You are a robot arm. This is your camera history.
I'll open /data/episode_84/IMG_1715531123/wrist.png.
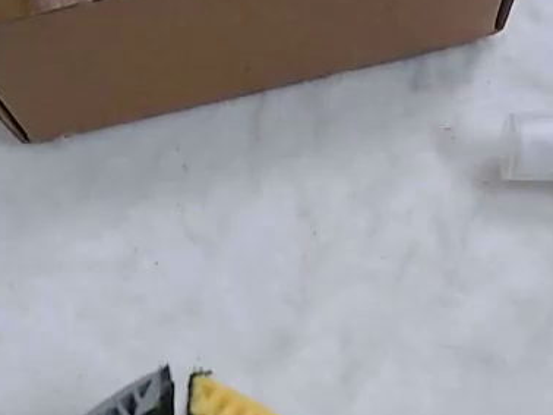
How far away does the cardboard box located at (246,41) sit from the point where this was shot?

It's 20 cm away.

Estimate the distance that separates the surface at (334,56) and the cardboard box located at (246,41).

Roughly 3 cm in a straight line.

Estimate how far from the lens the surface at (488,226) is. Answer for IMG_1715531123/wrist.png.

Depth: 19 cm.

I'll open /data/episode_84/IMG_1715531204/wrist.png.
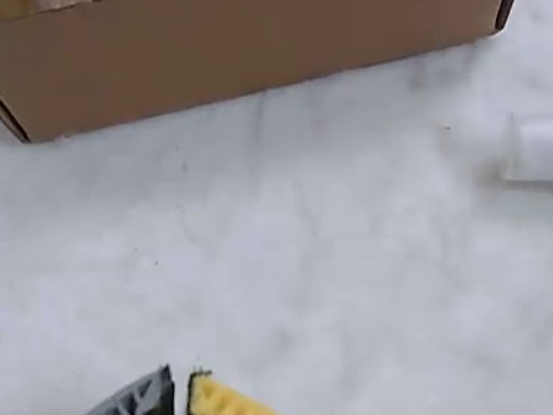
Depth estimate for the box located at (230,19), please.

Around 19 cm.

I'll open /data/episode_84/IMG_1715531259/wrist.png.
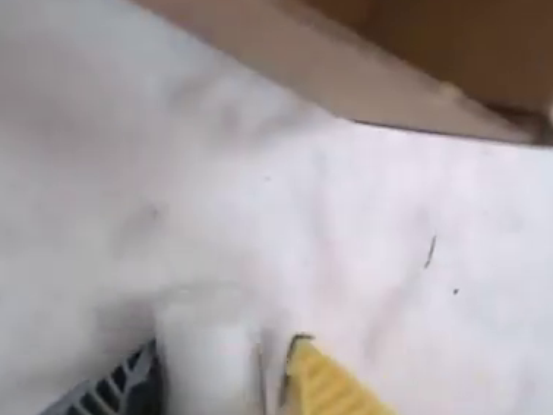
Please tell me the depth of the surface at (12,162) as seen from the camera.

About 11 cm.

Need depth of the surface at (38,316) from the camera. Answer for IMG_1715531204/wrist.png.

19 cm.

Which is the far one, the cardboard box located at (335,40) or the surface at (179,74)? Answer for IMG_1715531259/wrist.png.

I'd go with the surface at (179,74).

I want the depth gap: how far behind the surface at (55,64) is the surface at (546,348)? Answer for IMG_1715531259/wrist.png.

Something like 4 cm.

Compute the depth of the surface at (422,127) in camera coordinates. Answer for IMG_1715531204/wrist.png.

21 cm, roughly.

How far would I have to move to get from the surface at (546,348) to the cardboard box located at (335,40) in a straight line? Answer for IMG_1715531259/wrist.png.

About 11 cm.

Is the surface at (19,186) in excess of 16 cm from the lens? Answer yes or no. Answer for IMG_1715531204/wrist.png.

yes

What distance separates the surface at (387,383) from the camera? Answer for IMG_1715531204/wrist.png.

Estimated at 17 cm.

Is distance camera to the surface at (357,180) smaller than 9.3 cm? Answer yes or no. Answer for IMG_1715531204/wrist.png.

no

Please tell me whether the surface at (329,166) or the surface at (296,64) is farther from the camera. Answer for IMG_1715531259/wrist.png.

Looks like the surface at (329,166).

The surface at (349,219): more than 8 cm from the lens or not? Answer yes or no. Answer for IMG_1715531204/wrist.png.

yes

